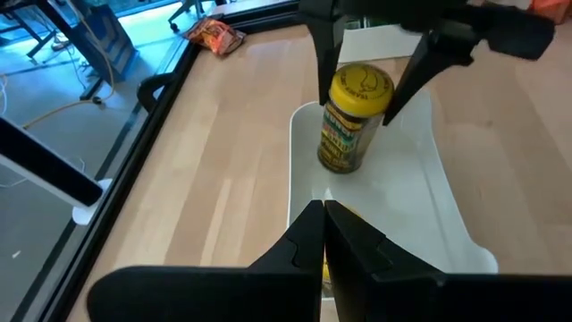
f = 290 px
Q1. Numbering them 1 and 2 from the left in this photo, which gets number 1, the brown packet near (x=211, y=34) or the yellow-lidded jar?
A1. the brown packet

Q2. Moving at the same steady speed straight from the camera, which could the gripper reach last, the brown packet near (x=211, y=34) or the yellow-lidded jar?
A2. the brown packet

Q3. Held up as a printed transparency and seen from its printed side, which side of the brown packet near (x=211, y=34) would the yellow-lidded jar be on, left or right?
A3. right

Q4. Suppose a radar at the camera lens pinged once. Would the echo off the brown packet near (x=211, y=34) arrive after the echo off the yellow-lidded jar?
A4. yes

